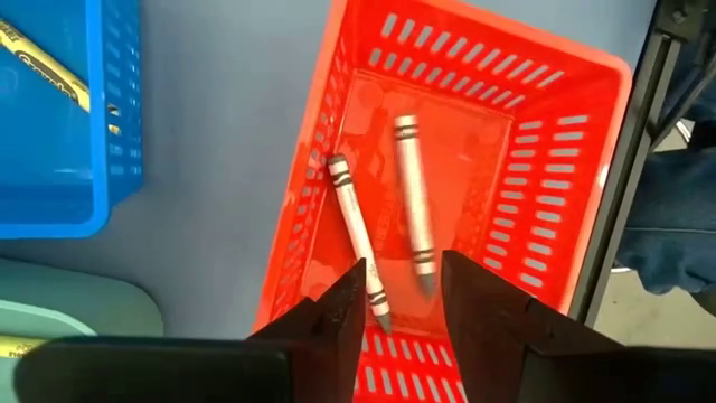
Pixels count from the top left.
From the camera, the point at 462,62 is more distant than the point at 292,186 by 2.9 centimeters.
The depth of the point at 286,61 is 17.1 centimeters.
The point at 371,266 sits 17.5 centimeters from the camera.
The Euclidean distance from the point at 252,170 to the point at 292,186 measures 6.1 centimeters.
The point at 462,62 and the point at 371,266 are 9.9 centimeters apart.
The distance between the lens and the point at 252,170 is 17.3 centimeters.
The camera depth at the point at 192,217 is 17.1 centimeters.
In camera coordinates, the point at 224,236 has a depth of 17.4 centimeters.
